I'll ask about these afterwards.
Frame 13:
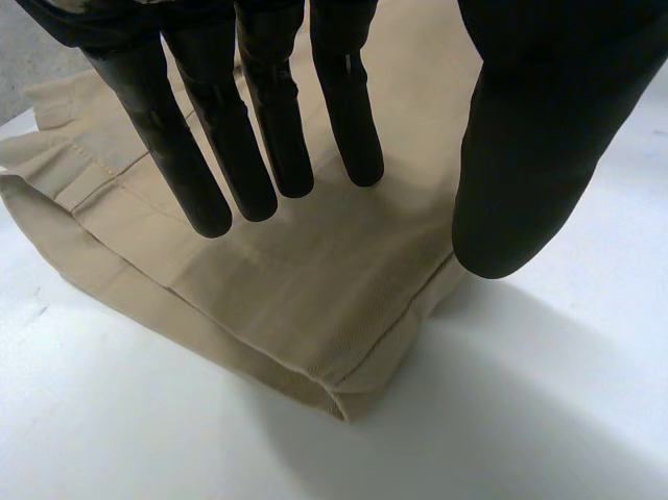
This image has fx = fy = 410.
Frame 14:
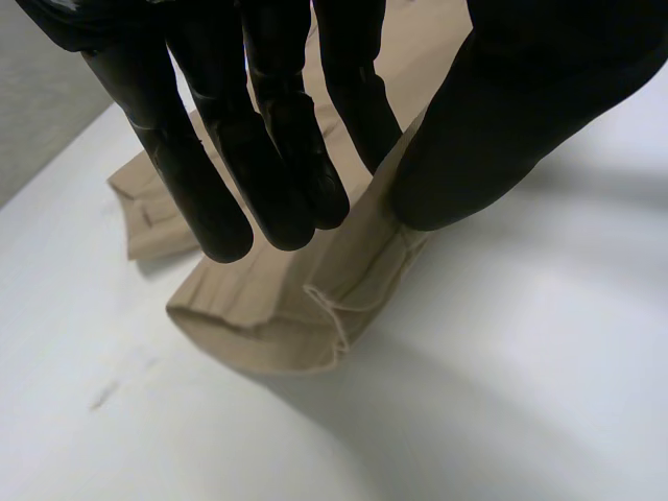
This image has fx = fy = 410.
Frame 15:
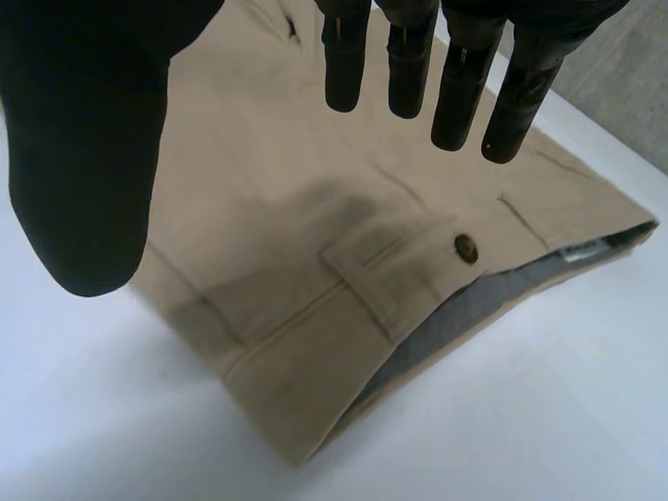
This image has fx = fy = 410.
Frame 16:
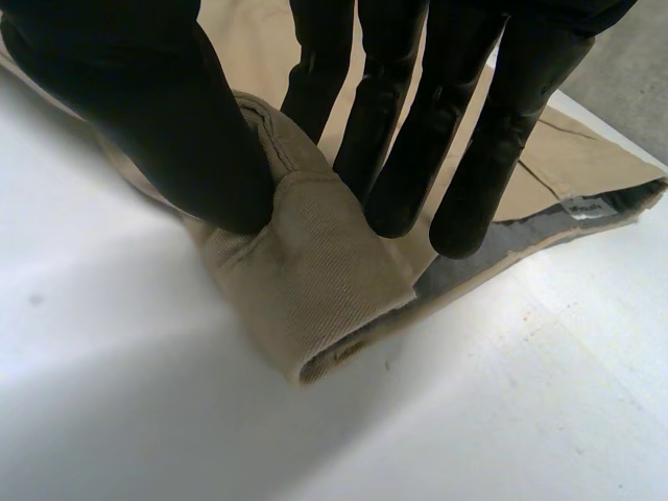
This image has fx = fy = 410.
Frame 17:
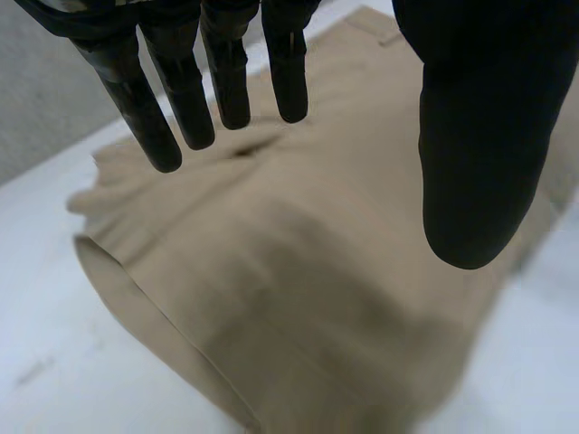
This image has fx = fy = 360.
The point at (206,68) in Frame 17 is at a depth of 77.6 cm.
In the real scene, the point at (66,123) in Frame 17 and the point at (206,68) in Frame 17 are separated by 30.4 cm, point to point.
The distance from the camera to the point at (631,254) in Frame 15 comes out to 34.7 cm.
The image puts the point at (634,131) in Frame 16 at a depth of 58.7 cm.
